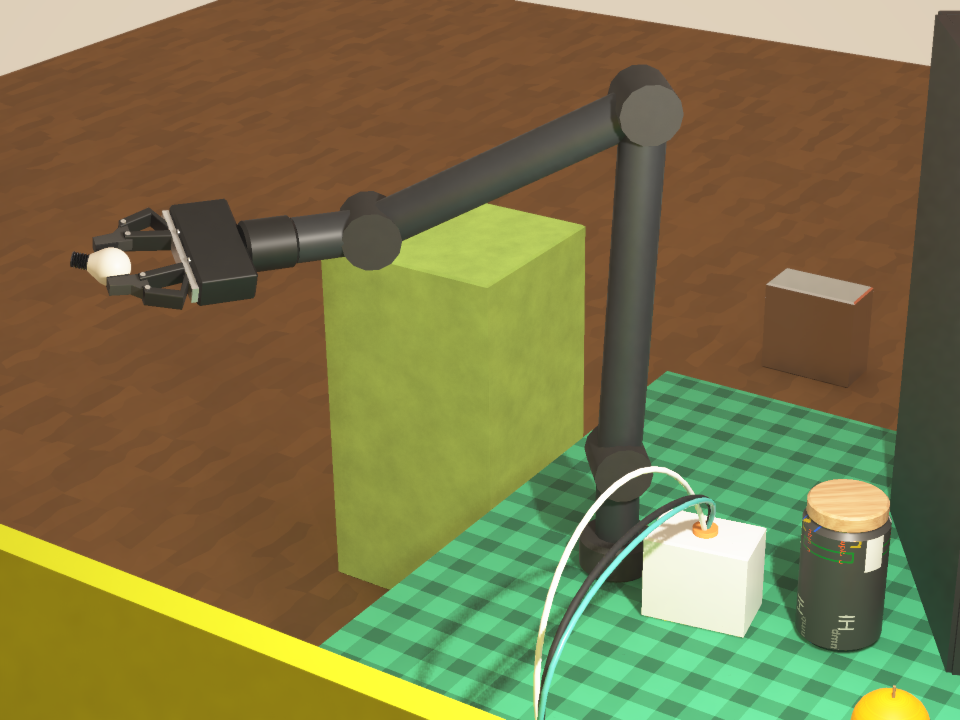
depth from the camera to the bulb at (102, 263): 1.52 m
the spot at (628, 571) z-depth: 1.68 m
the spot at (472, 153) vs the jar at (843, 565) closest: the jar at (843, 565)
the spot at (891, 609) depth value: 1.64 m
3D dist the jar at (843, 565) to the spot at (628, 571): 0.22 m
